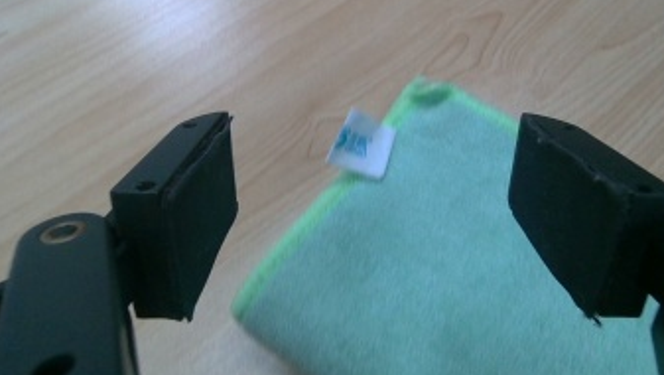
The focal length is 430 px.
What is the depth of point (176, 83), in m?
0.20
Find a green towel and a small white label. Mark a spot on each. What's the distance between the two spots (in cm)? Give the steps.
Green towel: at (402, 291), depth: about 15.0 cm
Small white label: at (359, 152), depth: about 16.6 cm
Offset across the image: about 5.1 cm
Depth offset = 16.6 - 15.0 = 1.6 cm
Straight-line distance = sqrt(offset across the image^2 + depth offset^2) = sqrt(5.1^2 + 1.6^2) = 5.3 cm
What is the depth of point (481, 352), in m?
0.14
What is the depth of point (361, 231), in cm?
16.2
